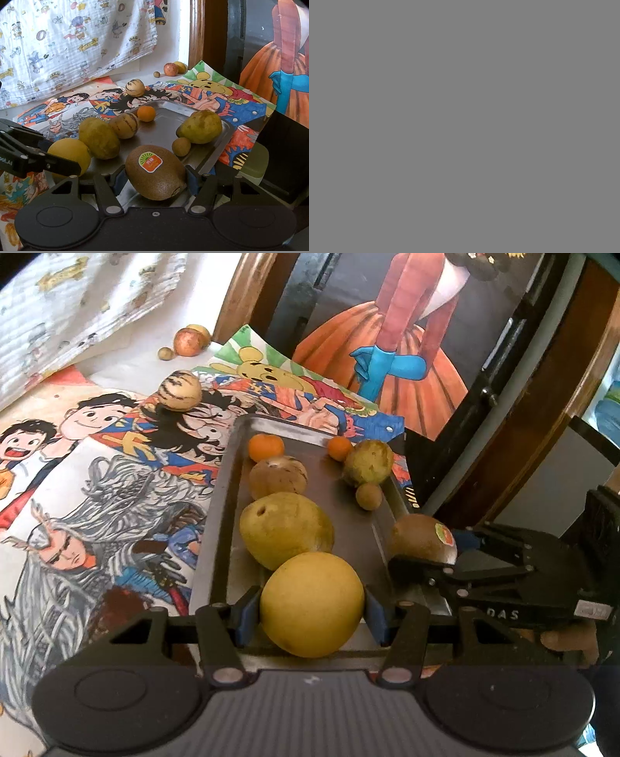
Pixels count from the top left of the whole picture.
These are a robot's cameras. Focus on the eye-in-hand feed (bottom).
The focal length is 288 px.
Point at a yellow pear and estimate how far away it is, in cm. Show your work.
Location: (285, 530)
Edges: (243, 542), (326, 514)
Apparent span = sqrt((326 - 243)**2 + (542 - 514)**2) = 88 px
True span ~ 5.5 cm
Depth = focal length * true span / apparent span = 288 * 5.5 / 88 = 18.0 cm
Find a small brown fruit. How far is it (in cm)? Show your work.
Location: (368, 496)
Edges: (369, 482), (369, 511)
Apparent span = 511 - 482 = 29 px
True span ~ 2.9 cm
Depth = focal length * true span / apparent span = 288 * 2.9 / 29 = 28.8 cm
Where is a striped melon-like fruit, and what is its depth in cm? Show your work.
Location: (277, 478)
Edges: (248, 479), (306, 472)
Apparent span = sqrt((306 - 248)**2 + (479 - 472)**2) = 58 px
True span ~ 4.7 cm
Depth = focal length * true span / apparent span = 288 * 4.7 / 58 = 23.3 cm
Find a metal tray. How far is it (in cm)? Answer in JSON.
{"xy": [341, 525], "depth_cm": 26.6}
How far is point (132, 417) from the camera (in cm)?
25.9
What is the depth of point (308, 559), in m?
0.130
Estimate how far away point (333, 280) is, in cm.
59.7
